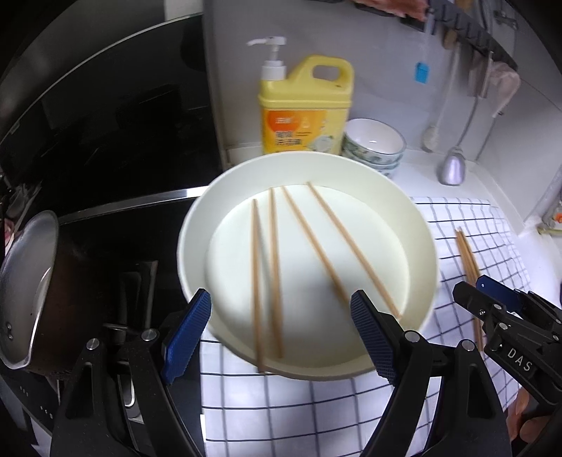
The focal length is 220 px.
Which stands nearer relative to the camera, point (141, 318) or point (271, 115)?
point (141, 318)

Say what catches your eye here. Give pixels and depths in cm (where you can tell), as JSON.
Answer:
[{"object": "large white basin", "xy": [196, 225], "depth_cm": 23.5}, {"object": "metal pot", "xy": [24, 292]}]

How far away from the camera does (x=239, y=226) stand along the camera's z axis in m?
0.287

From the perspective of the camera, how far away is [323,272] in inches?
9.80

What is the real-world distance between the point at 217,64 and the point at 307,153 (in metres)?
0.216

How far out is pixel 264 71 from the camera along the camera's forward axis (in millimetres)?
226

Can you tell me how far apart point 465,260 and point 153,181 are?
58.1 centimetres

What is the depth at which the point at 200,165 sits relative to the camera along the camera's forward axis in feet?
1.067

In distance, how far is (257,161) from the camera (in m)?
0.290

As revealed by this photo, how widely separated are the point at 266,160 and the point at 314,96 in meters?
0.116

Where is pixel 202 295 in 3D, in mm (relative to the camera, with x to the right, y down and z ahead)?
(-40, 30, 102)

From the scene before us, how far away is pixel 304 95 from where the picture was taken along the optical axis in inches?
9.81

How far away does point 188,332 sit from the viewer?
81mm

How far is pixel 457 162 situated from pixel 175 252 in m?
0.604

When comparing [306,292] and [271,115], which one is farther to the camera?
[271,115]

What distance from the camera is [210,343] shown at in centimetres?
21.0

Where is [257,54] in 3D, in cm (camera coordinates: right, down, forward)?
(-3.9, -29.2, 25.5)

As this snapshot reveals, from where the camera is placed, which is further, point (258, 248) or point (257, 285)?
point (258, 248)
